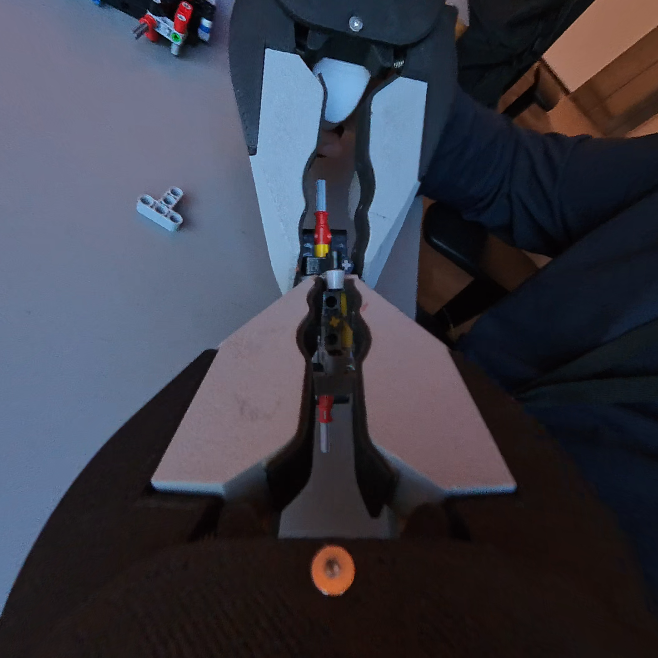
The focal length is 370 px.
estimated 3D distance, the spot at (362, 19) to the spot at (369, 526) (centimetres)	24
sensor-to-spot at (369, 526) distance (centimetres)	21
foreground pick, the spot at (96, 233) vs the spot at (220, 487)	spot at (220, 487)
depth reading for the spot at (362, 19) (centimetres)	14
